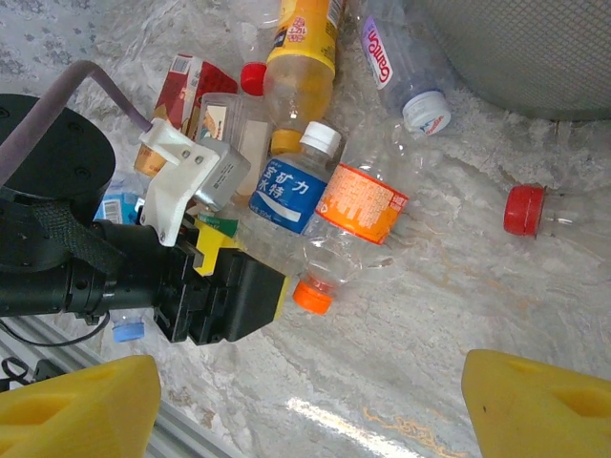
With respect to the gripper's fingertips, which is farther: the orange-labelled bottle at x=363, y=200 or the yellow bottle at x=301, y=49?
yellow bottle
Relative to the bin at x=535, y=49, is the gripper on the right or the left in this photo?
left
Is the gripper located right or left of the red-capped bottle at x=525, y=211 in the camera view?
left
In the direction the gripper is pointing, would moving 5.6 centimeters take the fingertips beyond the bin at x=535, y=49?
No.
In the image, to move the yellow bottle at x=301, y=49 to the red-capped bottle at x=525, y=211, is the direction down or up?
down
Down or up in the picture: which way must the red-capped bottle at x=525, y=211 go to end up at the bin at x=535, y=49?
up
Against the yellow bottle at x=301, y=49 as a reference, what is the depth of the red-capped bottle at x=525, y=211 relative to the camera? Answer farther or closer.
closer
